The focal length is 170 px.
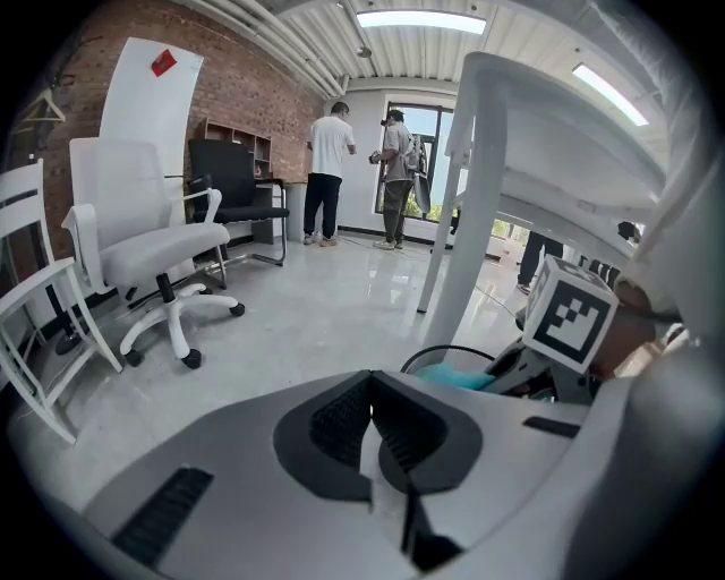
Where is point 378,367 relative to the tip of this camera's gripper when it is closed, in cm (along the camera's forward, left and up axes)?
(43.7, -3.0, -20.3)

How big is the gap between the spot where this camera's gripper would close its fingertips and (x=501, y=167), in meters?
0.337

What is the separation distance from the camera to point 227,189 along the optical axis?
89.5cm

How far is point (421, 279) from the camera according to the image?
1331mm

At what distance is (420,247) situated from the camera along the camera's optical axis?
101.49 inches

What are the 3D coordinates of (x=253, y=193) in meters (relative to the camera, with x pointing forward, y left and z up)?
(1.083, 0.885, 0.761)

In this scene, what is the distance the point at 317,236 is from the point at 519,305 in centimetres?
216.1

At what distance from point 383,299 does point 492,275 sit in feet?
5.288

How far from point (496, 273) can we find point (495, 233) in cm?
147.7

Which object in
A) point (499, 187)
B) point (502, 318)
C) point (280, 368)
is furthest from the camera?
point (502, 318)

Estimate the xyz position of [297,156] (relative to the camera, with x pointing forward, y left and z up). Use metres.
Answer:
(2.168, 1.091, 2.094)

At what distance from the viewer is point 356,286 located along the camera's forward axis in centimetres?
109.2

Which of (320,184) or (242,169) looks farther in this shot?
(320,184)

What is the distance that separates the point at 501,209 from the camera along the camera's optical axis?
30.7 centimetres

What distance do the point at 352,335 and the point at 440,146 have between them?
3.496 metres

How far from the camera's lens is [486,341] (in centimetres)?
72.1

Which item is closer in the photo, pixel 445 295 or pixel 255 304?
pixel 445 295

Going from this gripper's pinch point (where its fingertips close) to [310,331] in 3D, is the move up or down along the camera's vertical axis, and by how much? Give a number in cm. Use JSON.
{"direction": "down", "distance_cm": 10.9}

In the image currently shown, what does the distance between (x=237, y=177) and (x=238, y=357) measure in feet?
4.049

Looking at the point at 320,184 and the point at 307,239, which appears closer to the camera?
the point at 320,184

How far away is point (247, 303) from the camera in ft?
2.530

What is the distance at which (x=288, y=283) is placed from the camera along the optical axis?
39.68 inches

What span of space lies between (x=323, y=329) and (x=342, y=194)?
2.951 m

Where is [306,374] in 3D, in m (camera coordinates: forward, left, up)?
(0.489, 0.190, -0.260)

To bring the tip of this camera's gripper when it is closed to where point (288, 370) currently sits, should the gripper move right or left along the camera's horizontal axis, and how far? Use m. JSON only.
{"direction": "left", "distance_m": 0.258}

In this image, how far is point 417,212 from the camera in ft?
9.742

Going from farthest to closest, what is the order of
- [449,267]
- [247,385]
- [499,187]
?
[247,385] → [449,267] → [499,187]
